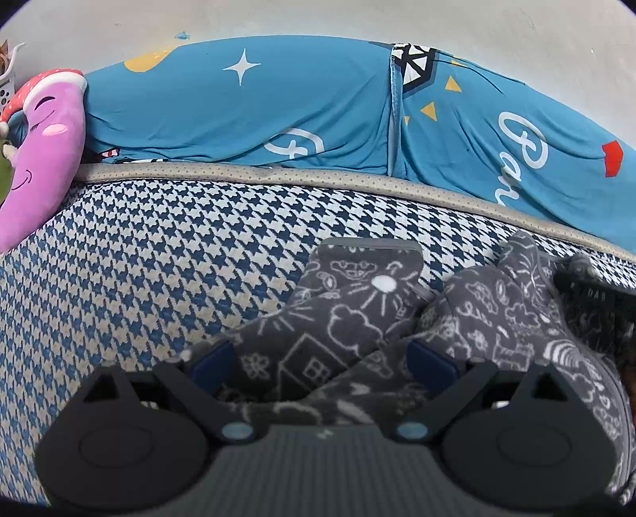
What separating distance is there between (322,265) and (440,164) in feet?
0.652

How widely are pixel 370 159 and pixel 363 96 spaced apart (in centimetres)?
7.6

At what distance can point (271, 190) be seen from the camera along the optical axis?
326 mm

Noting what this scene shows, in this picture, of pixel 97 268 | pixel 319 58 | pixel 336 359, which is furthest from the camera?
pixel 319 58

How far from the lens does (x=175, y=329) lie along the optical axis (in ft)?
0.702

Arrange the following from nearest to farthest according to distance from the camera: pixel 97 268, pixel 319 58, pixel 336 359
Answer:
1. pixel 336 359
2. pixel 97 268
3. pixel 319 58

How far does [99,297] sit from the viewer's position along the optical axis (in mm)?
224

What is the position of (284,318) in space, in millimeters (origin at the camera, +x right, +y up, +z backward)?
(-24, -27, -172)

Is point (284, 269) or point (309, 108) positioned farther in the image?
point (309, 108)

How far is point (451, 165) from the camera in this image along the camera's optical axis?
12.25 inches

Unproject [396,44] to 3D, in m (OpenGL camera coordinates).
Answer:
(0.085, 0.271, -0.266)

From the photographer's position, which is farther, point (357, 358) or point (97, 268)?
point (97, 268)

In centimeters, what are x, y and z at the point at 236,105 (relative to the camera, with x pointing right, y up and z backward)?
(-10.8, 20.6, -31.2)

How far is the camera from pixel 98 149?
0.359 metres

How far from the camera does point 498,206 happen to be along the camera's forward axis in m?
0.317

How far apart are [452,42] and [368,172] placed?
0.233 metres

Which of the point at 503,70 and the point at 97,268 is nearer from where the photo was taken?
the point at 97,268

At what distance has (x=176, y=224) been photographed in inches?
11.21

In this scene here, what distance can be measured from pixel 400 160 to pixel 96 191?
0.405 metres

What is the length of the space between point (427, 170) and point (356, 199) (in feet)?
0.309

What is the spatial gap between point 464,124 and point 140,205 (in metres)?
0.396

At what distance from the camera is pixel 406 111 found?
0.288m

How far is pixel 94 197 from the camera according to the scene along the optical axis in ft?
0.975
